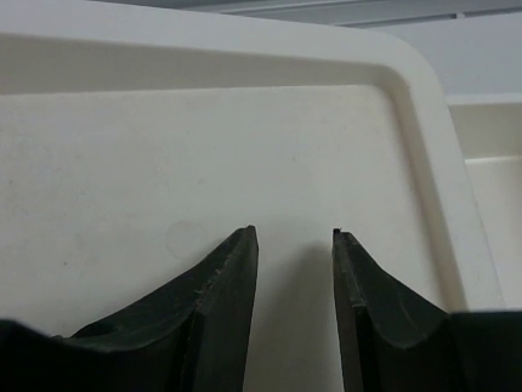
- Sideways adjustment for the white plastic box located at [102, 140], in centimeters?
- left 5.7 cm
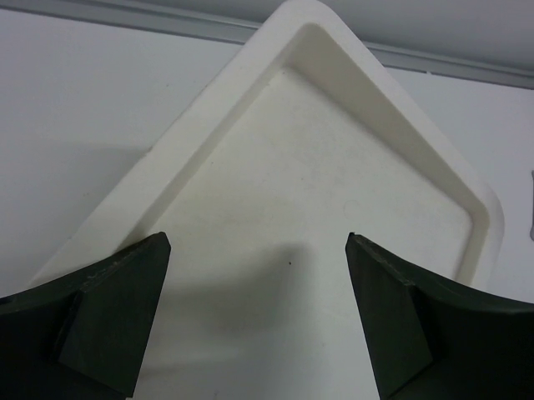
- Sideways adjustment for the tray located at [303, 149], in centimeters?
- right 2.5 cm
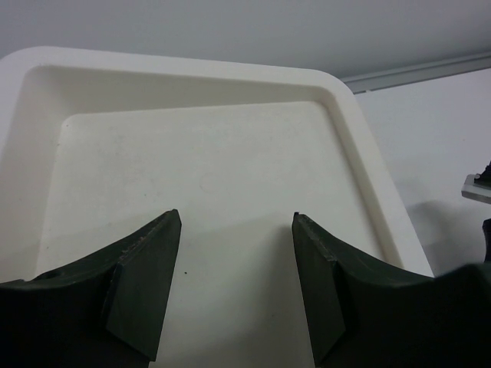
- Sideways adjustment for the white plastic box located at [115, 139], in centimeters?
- left 6.9 cm
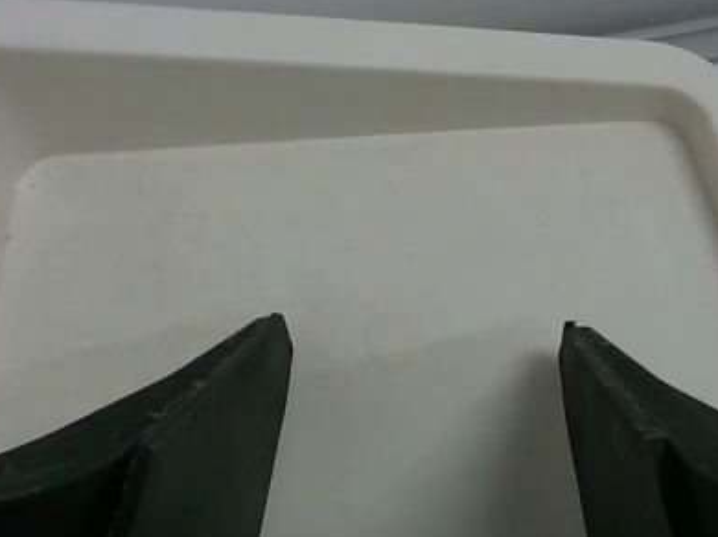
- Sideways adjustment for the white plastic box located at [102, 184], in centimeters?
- left 7.6 cm
